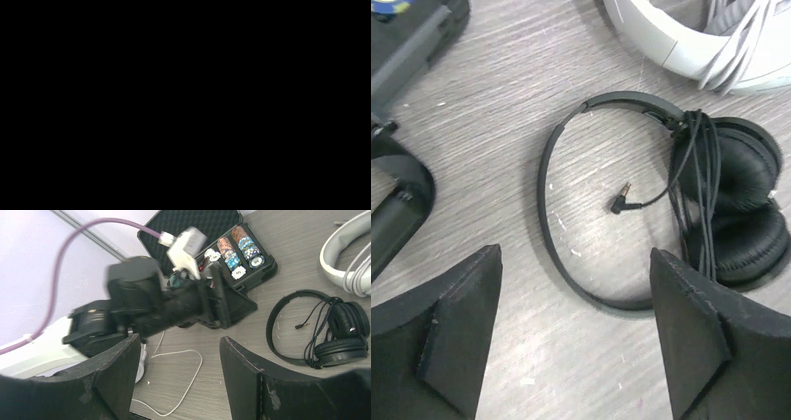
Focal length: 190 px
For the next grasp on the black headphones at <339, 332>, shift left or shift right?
right

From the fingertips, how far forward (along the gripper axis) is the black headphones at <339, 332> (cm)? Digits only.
9.7

